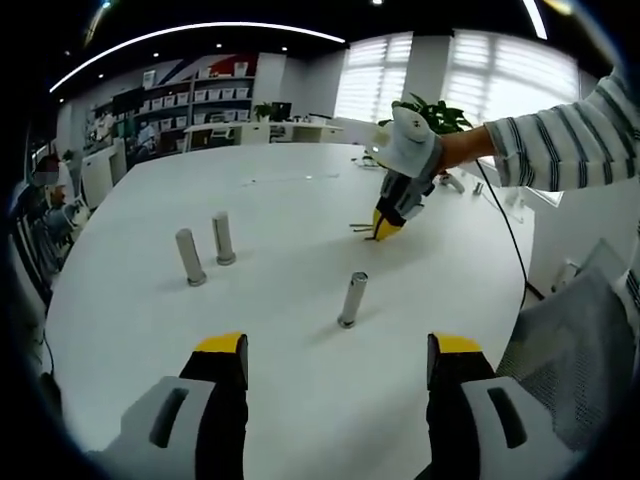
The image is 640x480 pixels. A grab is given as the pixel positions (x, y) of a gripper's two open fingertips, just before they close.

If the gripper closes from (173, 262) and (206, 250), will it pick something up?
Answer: Yes

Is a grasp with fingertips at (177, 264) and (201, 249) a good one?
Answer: Yes

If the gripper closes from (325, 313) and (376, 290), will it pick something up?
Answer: Yes

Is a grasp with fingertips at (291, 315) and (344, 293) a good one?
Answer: No

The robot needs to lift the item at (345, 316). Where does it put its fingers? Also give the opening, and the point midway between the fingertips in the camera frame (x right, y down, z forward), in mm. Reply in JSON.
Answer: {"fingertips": [[333, 294], [370, 306]], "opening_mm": 35, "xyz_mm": [17, 51, 184]}

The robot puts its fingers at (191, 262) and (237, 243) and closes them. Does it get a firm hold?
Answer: No

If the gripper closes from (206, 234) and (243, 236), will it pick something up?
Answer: Yes

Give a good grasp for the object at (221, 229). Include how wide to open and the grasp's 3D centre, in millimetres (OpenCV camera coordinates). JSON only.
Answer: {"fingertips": [[210, 229], [237, 247]], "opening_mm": 60, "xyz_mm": [-132, -7, 228]}

